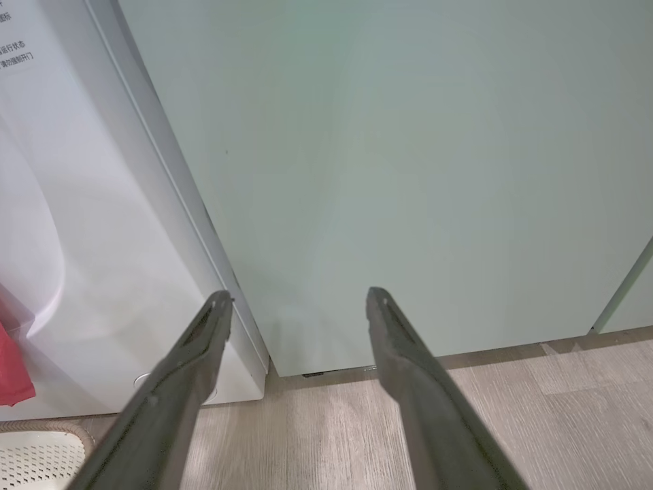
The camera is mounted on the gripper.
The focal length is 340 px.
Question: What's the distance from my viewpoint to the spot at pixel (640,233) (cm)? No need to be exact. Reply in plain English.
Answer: In this image, the depth of the spot at pixel (640,233) is roughly 34 cm.

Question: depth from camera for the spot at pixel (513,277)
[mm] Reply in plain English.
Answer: Seen from the camera, the spot at pixel (513,277) lies at a depth of 357 mm.

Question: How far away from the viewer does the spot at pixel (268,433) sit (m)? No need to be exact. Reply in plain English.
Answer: The spot at pixel (268,433) appears at a camera distance of 0.47 m.

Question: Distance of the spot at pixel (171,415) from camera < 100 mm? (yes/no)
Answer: Yes.

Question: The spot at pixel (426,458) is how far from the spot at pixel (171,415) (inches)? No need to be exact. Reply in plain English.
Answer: Going straight from the spot at pixel (171,415) to the spot at pixel (426,458) covers 2 in.

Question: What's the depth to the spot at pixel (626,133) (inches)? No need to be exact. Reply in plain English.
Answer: The distance between the lens and the spot at pixel (626,133) is 10 in.

